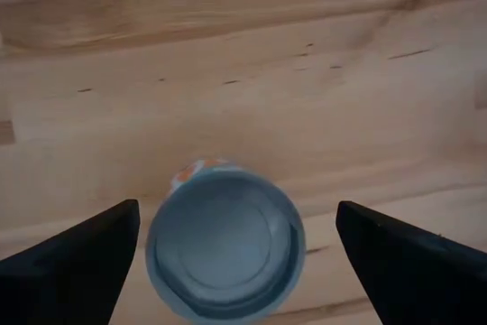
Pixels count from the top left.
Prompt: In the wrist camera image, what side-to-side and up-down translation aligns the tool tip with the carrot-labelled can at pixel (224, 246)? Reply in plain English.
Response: Jog 0.7 centimetres left and 1.9 centimetres down.

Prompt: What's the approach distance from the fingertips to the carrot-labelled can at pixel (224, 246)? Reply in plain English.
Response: Close to 0.8 centimetres.

